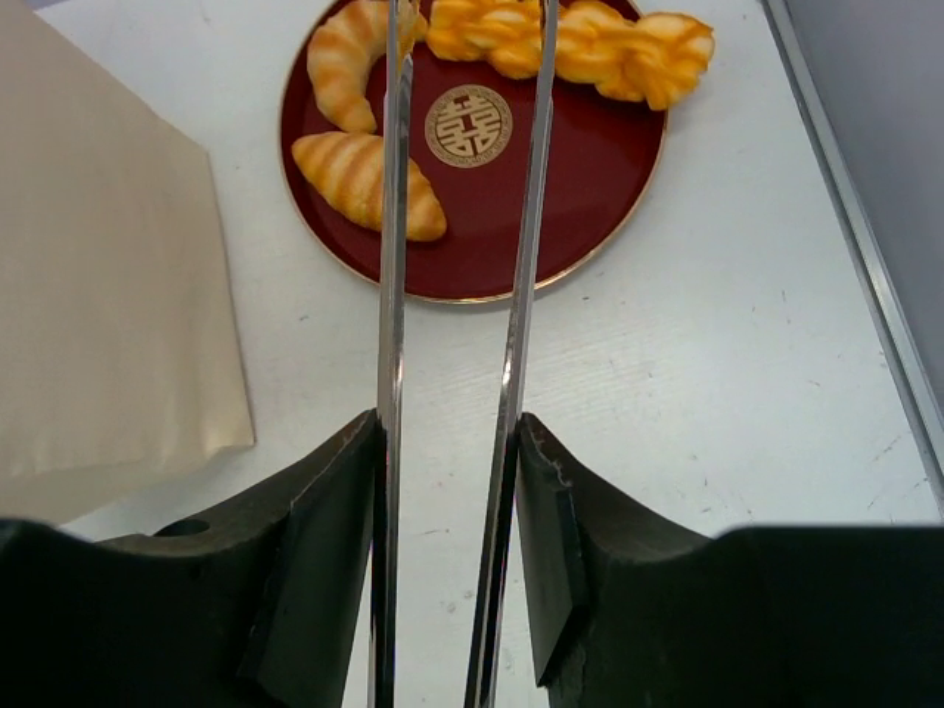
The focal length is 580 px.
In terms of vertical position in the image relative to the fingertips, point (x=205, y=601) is further down.
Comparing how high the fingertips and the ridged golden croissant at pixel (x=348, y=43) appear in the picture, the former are lower.
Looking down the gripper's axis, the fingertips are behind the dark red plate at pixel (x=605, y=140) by 33 centimetres.
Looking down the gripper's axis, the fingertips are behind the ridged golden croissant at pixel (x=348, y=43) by 40 centimetres.
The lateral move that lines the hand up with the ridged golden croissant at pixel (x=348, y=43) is 9 centimetres to the left.
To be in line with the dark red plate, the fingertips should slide 11 centimetres to the right.
